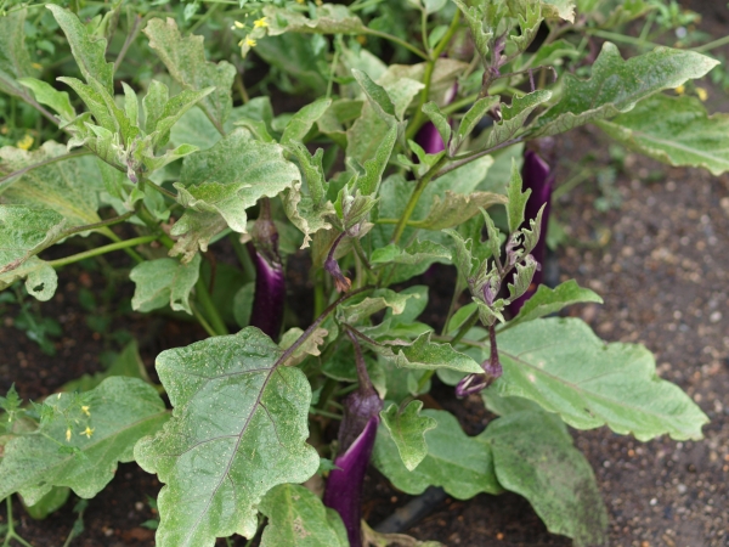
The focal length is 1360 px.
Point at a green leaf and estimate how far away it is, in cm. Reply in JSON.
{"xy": [594, 382], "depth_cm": 129.0}
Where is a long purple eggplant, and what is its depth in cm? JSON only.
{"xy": [535, 202], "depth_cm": 145.2}
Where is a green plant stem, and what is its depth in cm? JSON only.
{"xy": [429, 75], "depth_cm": 132.5}
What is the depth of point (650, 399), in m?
1.281
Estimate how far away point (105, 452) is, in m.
1.218
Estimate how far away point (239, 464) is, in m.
1.120
